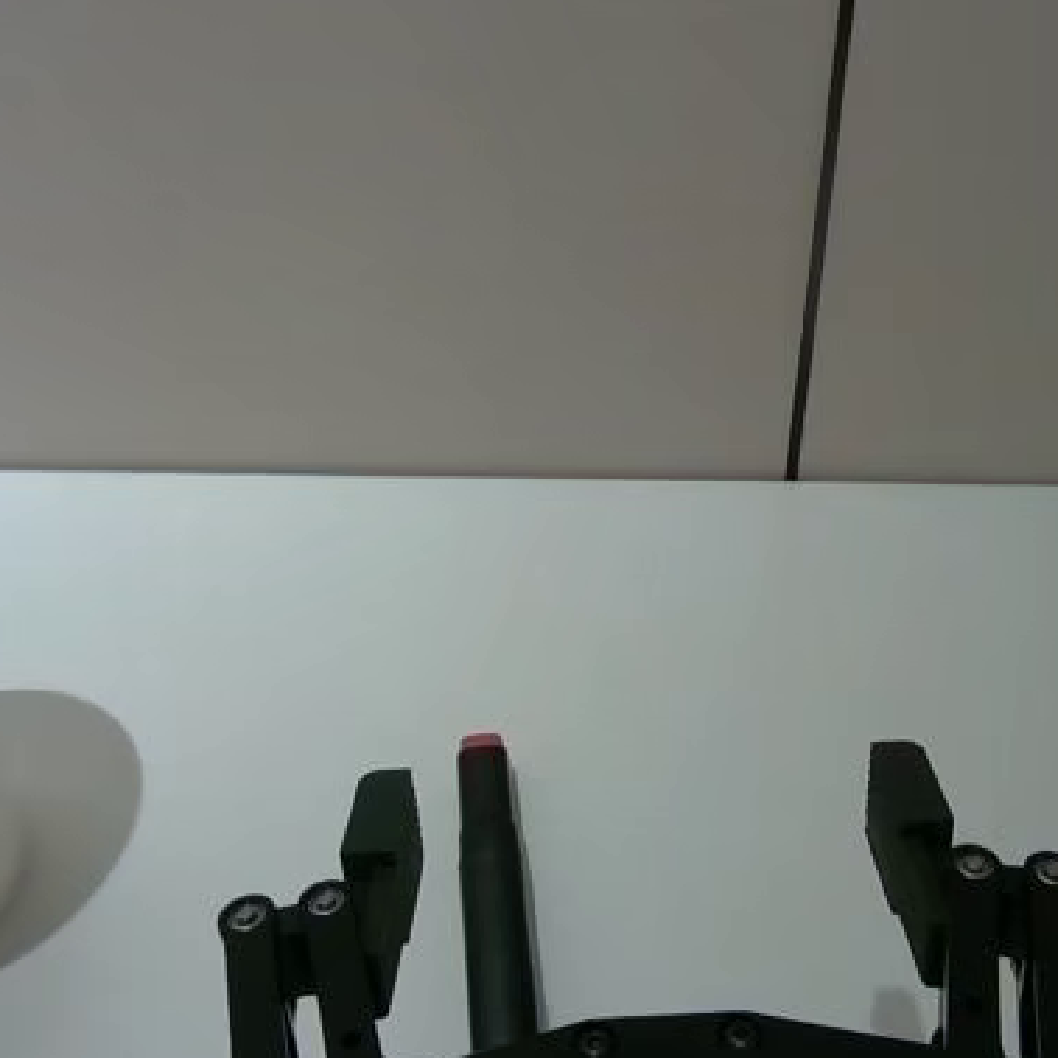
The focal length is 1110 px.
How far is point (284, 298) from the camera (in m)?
0.356
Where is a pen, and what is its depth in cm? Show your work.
Pixel: (491, 902)
Opposite edges: (460, 893), (527, 888)
Apparent size = sqrt((527 - 460)^2 + (893 - 888)^2) = 67 px
Physical size: about 1.7 cm
Distance = focal length * physical size / apparent size = 1110 * 1.7 / 67 = 28.2 cm
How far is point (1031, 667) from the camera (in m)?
0.345
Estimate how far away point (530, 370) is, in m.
0.370
